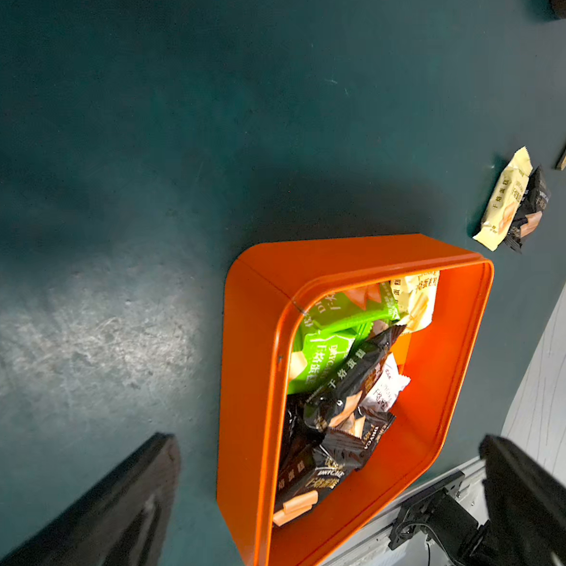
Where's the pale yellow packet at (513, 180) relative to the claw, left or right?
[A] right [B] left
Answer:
[A] right
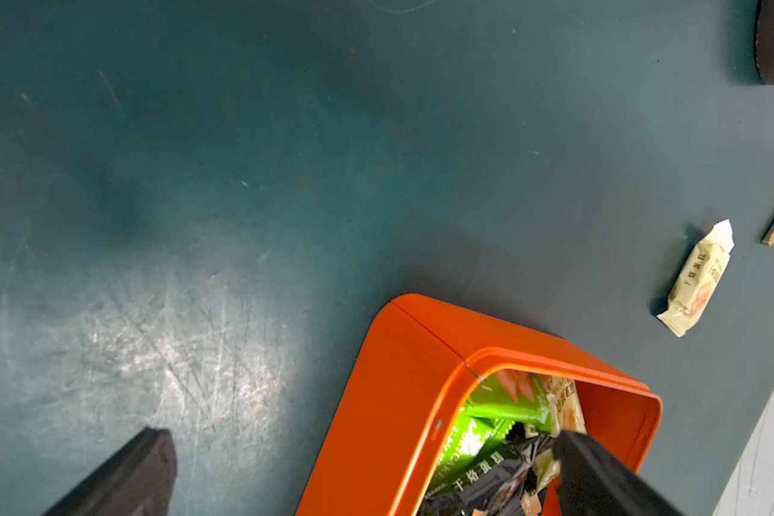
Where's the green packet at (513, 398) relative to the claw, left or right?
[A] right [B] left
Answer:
[A] right
